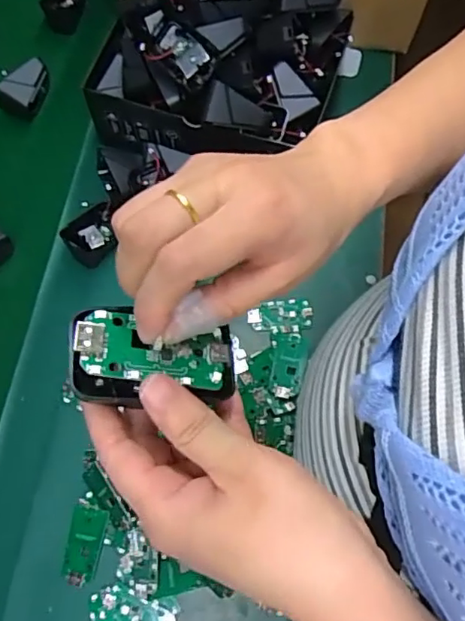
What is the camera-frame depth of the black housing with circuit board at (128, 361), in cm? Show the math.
Edges: (69, 358), (233, 358)
Physical span across the view ≈ 7.1 cm
Span in the image = 233 - 69 = 164 px
Focal length ≈ 560 px
Distance = focal length · physical span / span in the image = 560 · 7.1 / 164 = 24.2 cm
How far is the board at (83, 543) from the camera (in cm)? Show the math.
Edges: (93, 505), (76, 586)
Physical span across the view ≈ 7.2 cm
Span in the image = √((93 - 76)² + (586 - 505)²) = 83 px
Distance = focal length · physical span / span in the image = 560 · 7.2 / 83 = 48.6 cm
